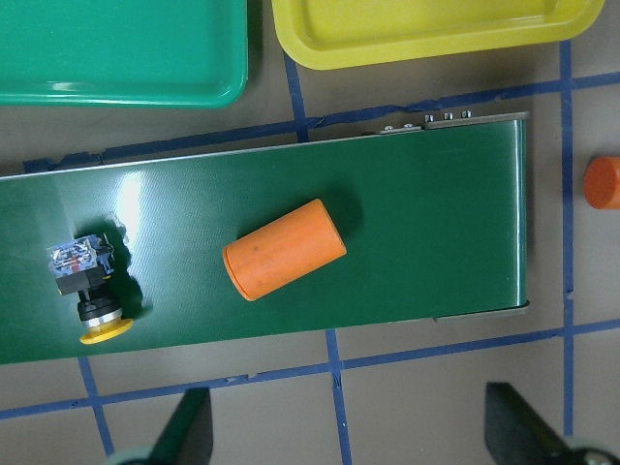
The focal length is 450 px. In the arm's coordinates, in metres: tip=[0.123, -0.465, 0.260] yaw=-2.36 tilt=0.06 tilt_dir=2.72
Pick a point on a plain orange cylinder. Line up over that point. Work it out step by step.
Plain orange cylinder: at (302, 241)
Going straight down, the gripper lands at: (322, 269)
Gap right in the picture: about -0.014 m
Gap up in the picture: about 0.024 m
Picture right, in the arm's axes = (cos(yaw), sin(yaw)) = (cos(-2.36), sin(-2.36)) = (-0.710, -0.704)
Picture up, in the arm's axes = (-sin(yaw), cos(yaw)) = (0.704, -0.710)
Move = gap right * picture right + gap up * picture up = -0.014 * (-0.710, -0.704) + 0.024 * (0.704, -0.710) = (0.027, -0.007) m
Target = tip + move = (0.123, -0.465) + (0.027, -0.007) = (0.150, -0.472) m
Length of the move = sqrt(0.027^2 + (-0.007)^2) = 0.028 m
Already lined up (within 0.02 m)? 0.028 >= 0.02, so no
